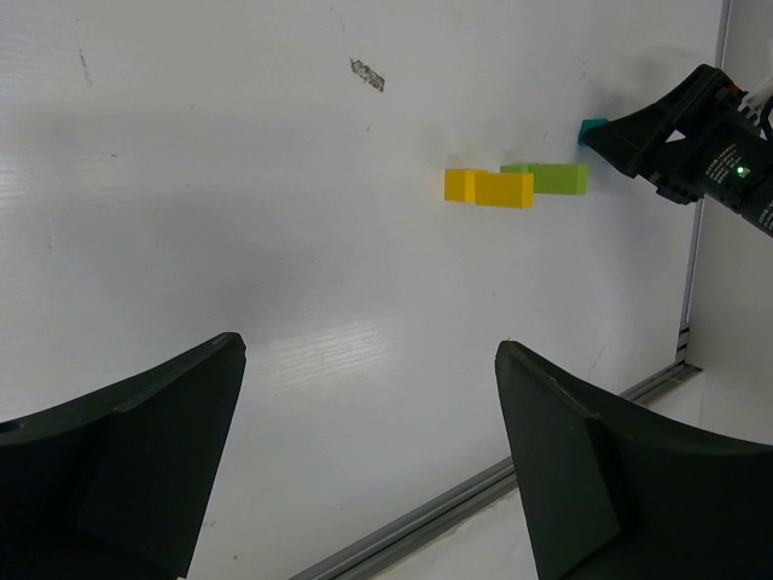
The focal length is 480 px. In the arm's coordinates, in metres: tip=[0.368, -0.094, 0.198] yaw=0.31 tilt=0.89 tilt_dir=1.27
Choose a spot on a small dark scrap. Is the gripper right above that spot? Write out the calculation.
Small dark scrap: at (360, 69)
Going straight down, the gripper lands at: (206, 273)
Offset right in the image ≈ 0.112 m
Offset up in the image ≈ 0.136 m
Image right, in the arm's axes = (cos(yaw), sin(yaw)) = (cos(0.31), sin(0.31)) = (0.952, 0.305)
Image up, in the arm's axes = (-sin(yaw), cos(yaw)) = (-0.305, 0.952)
Move = offset right × image right + offset up × image up = 0.112 × (0.952, 0.305) + 0.136 × (-0.305, 0.952) = (0.065, 0.164) m
Goal = tip + move = (0.368, -0.094) + (0.065, 0.164) = (0.433, 0.070) m
Distance to move = √(0.065² + 0.164²) = 0.176 m
Lined up (within 0.02 m)? 0.176 ≥ 0.02, so no
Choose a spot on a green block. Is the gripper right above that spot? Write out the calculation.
Green block: at (553, 178)
Going straight down, the gripper lands at: (206, 273)
Offset right in the image ≈ 0.272 m
Offset up in the image ≈ 0.065 m
Image right, in the arm's axes = (cos(yaw), sin(yaw)) = (cos(0.31), sin(0.31)) = (0.952, 0.305)
Image up, in the arm's axes = (-sin(yaw), cos(yaw)) = (-0.305, 0.952)
Move = offset right × image right + offset up × image up = 0.272 × (0.952, 0.305) + 0.065 × (-0.305, 0.952) = (0.239, 0.145) m
Goal = tip + move = (0.368, -0.094) + (0.239, 0.145) = (0.607, 0.051) m
Distance to move = √(0.239² + 0.145²) = 0.280 m
Lined up (within 0.02 m)? 0.280 ≥ 0.02, so no
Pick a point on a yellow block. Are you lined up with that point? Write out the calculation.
Yellow block: at (503, 190)
Going straight down, the gripper lands at: (206, 273)
Offset right in the image ≈ 0.207 m
Offset up in the image ≈ 0.055 m
Image right, in the arm's axes = (cos(yaw), sin(yaw)) = (cos(0.31), sin(0.31)) = (0.952, 0.305)
Image up, in the arm's axes = (-sin(yaw), cos(yaw)) = (-0.305, 0.952)
Move = offset right × image right + offset up × image up = 0.207 × (0.952, 0.305) + 0.055 × (-0.305, 0.952) = (0.180, 0.115) m
Goal = tip + move = (0.368, -0.094) + (0.180, 0.115) = (0.548, 0.021) m
Distance to move = √(0.180² + 0.115²) = 0.214 m
Lined up (within 0.02 m)? 0.214 ≥ 0.02, so no
